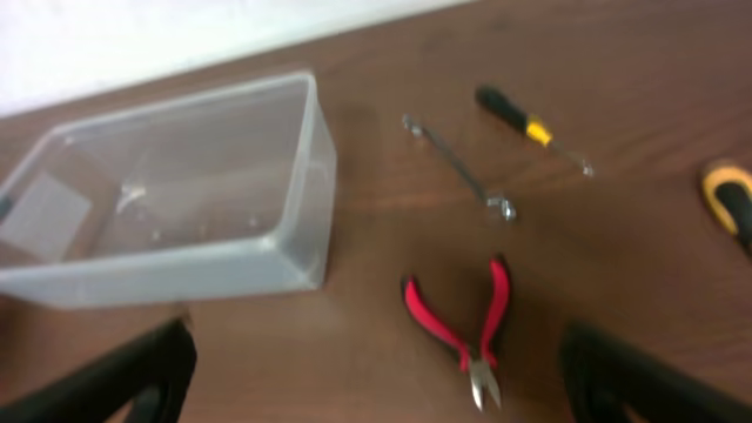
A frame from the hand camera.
sideways alignment to the yellow-and-black handle at column 726, row 180 ... right by 0.248 m
sideways alignment to the red pliers at column 476, row 358 ... right by 0.072 m
sideways alignment to the container at column 168, row 195 ... left by 0.242 m
the red pliers at column 476, row 358 along-axis offset from the jaw tips ... 0.127 m
forward reach from the fingertips to the container at column 168, row 195 ... 0.339 m
forward gap from the gripper tips along the tool axis to the yellow-and-black handle at column 726, row 180 ... 0.180 m
the red pliers at column 476, row 358 vert. offset from the gripper axis, wrist cam ... down by 0.134 m
